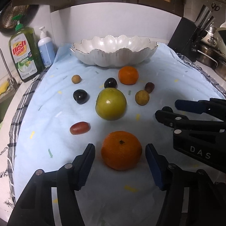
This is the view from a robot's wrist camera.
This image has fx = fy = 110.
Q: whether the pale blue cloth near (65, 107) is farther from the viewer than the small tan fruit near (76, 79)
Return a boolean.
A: false
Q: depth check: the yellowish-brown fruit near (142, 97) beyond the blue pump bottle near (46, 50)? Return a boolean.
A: false
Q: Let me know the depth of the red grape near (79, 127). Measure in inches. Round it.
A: 6 in.
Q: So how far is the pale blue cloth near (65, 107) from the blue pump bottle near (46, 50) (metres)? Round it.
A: I'd say 0.31 m.
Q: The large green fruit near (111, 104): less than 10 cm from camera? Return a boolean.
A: false
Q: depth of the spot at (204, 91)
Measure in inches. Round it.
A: Looks like 9 in.
